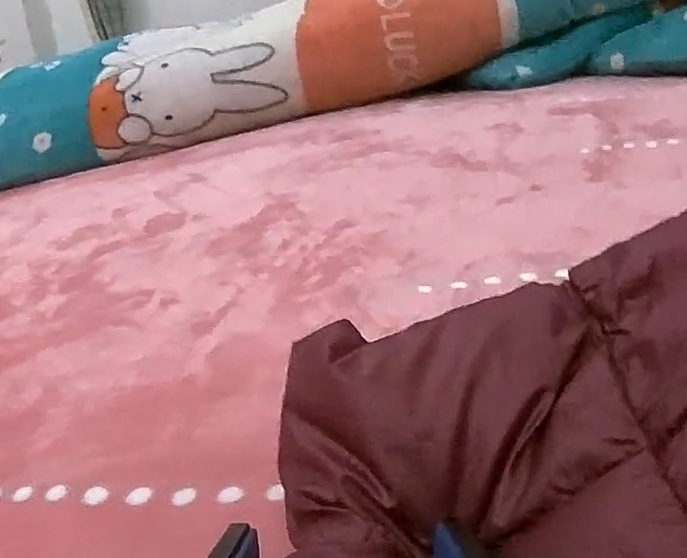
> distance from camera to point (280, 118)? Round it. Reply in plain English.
It's roughly 75 cm from the lens.
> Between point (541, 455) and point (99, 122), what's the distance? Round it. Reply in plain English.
Approximately 74 cm.
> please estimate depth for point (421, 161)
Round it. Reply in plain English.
Around 48 cm.
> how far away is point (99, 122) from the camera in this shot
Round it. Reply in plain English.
I'd estimate 76 cm.
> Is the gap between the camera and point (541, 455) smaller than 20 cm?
Yes
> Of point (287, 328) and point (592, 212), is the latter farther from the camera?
Yes
